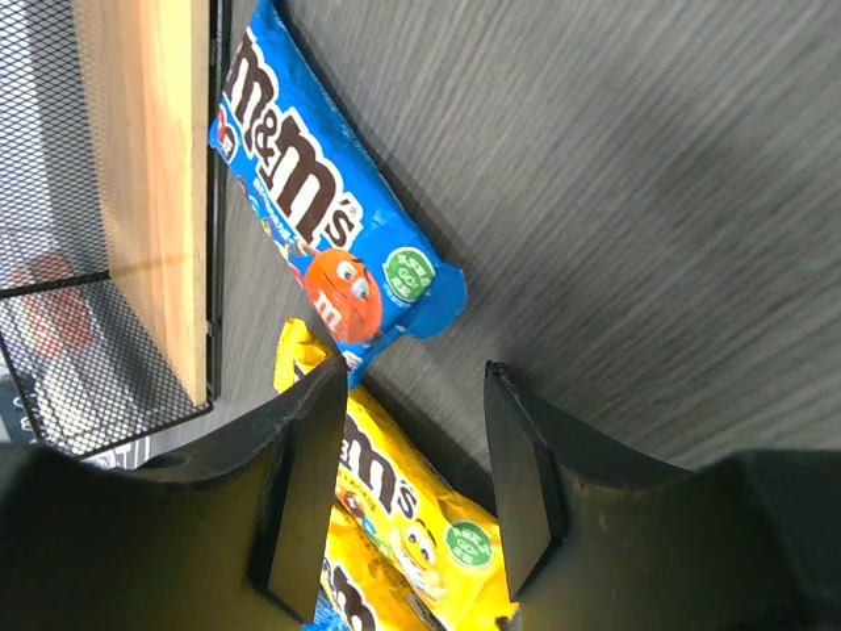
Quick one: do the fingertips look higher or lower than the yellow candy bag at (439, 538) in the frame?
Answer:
higher
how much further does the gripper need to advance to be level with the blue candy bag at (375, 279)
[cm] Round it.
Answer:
2 cm
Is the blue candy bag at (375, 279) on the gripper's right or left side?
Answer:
left
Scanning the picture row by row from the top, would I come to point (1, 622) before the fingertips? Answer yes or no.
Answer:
no
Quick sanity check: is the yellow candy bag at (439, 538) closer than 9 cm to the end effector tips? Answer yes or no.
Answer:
yes
